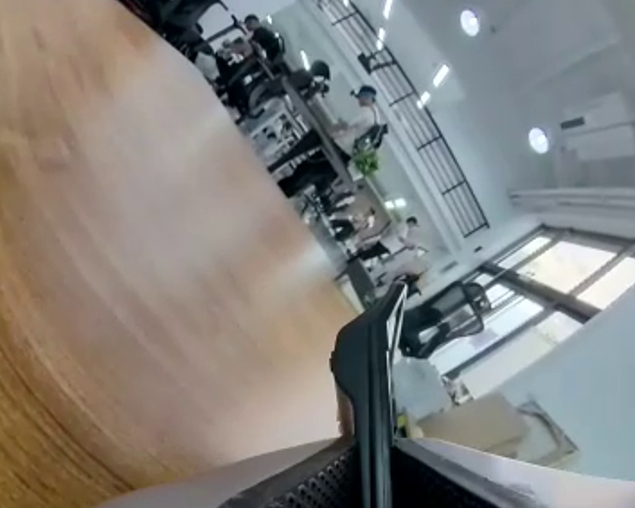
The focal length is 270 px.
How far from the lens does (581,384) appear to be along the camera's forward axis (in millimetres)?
1594

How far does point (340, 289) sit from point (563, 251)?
521.7 centimetres

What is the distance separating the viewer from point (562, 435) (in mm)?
1342

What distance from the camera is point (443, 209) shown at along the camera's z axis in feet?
17.90

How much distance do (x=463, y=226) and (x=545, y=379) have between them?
4043mm

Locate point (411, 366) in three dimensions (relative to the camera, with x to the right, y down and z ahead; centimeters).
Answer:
(105.3, 128.1, 279.9)

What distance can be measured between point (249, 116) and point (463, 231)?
191.72 inches

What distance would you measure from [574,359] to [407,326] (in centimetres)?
189.5

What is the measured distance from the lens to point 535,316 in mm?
3038

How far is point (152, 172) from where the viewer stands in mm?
273

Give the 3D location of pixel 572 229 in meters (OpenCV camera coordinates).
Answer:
(4.809, -0.691, 3.903)

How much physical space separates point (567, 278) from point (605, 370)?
2200 millimetres

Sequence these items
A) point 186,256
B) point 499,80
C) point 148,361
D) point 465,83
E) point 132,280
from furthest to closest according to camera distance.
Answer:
point 465,83 → point 499,80 → point 186,256 → point 132,280 → point 148,361

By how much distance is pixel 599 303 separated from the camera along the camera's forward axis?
94.09 inches

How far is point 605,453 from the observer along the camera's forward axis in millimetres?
996

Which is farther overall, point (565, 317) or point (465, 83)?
point (465, 83)

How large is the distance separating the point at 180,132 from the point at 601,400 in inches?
122.66

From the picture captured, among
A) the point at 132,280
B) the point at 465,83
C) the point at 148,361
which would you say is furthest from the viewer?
the point at 465,83

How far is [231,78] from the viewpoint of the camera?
2.19 m

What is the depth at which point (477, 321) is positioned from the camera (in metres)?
1.96

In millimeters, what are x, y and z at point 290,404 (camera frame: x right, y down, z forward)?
(-29, 137, 229)

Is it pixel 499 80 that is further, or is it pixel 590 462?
pixel 499 80

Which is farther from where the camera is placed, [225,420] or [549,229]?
[549,229]
